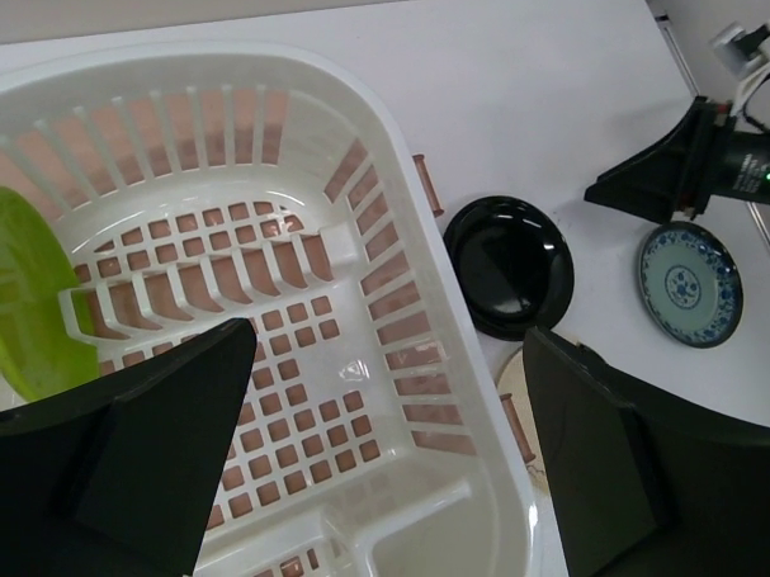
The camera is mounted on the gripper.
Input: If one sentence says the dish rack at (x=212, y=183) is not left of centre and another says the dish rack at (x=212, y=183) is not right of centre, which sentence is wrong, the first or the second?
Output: The first.
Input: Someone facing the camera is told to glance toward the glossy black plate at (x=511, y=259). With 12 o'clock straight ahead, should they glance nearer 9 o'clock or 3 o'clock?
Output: 9 o'clock.
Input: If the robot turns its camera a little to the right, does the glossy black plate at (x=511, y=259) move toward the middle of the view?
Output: Yes.
